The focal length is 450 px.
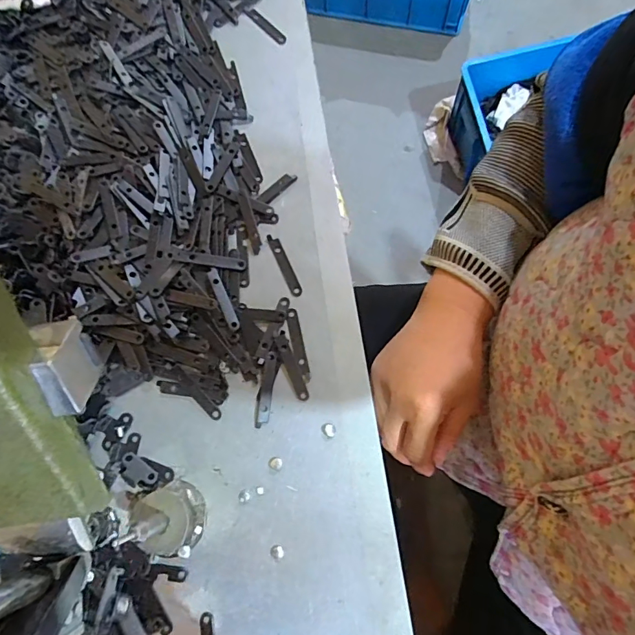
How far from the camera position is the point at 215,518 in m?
0.305

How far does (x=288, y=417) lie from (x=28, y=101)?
0.353 meters

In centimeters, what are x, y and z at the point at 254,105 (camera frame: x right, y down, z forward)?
(-5.5, -18.3, 38.7)

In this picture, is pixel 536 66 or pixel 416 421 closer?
pixel 416 421

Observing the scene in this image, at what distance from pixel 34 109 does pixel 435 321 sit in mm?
382

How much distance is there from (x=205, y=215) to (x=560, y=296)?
0.259 m

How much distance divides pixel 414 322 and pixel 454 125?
1.074 metres

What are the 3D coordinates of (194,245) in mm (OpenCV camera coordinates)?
(-95, -56, 345)

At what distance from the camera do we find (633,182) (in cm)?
19.6

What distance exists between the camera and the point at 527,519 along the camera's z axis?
28.7 centimetres

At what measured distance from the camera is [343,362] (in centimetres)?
32.7

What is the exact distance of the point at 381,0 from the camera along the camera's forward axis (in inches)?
51.81

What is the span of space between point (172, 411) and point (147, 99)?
262mm

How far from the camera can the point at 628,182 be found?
20.0 centimetres

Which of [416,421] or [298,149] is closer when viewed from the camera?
[416,421]

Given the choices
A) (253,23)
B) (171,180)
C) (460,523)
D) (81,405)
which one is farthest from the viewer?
(460,523)

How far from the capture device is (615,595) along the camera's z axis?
0.238 meters

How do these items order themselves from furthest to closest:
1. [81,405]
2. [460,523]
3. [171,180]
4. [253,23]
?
[460,523] > [253,23] > [171,180] > [81,405]

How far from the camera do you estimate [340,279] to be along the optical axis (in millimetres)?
340

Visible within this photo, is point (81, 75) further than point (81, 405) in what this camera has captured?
Yes

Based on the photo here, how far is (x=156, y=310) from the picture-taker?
328 mm

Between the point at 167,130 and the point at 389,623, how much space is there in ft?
1.309

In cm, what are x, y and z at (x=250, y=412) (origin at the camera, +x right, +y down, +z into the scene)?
(-4.8, 6.8, 32.1)
